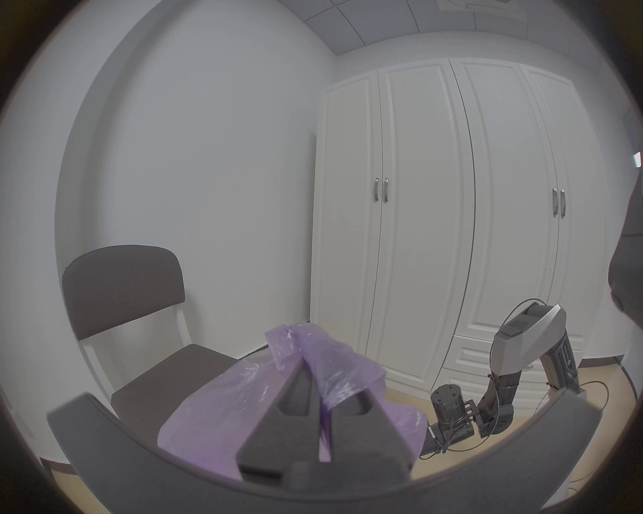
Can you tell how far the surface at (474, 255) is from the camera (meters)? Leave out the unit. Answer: 0.541
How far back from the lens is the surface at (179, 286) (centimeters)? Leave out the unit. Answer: 48.3
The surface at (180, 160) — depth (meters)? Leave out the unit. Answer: 0.539
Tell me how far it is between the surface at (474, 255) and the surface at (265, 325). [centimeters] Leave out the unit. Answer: 116.4
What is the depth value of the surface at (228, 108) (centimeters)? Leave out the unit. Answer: 64.2
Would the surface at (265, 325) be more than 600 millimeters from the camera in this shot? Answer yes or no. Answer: yes
